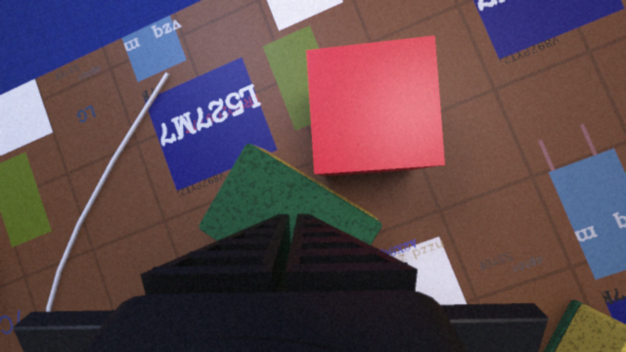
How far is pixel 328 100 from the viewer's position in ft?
0.45

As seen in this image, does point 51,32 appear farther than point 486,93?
Yes

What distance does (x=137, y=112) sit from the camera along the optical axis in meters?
0.21

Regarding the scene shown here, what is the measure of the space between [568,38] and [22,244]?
405 mm

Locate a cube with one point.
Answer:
[375,107]

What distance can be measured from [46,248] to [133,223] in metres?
0.07

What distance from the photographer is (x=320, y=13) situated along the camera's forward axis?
0.647 feet

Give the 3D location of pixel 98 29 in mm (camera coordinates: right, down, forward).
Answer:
(-660, -450, 889)

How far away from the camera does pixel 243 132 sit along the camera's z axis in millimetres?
201

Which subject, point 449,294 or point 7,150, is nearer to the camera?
point 449,294

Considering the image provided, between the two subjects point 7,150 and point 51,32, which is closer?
point 7,150

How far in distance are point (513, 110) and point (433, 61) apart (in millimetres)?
89

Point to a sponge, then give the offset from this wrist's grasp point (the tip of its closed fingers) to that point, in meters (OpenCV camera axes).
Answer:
(280,193), offset (-0.010, -0.014, 0.035)

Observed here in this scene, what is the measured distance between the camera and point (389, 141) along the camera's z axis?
133 millimetres

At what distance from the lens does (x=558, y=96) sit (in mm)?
180

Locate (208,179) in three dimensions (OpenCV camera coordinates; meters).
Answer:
(-0.073, 0.002, 0.203)

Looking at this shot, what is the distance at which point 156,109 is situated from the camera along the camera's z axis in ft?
0.68

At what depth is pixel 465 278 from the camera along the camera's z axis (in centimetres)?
18.4

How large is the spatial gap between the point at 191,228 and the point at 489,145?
20.7cm
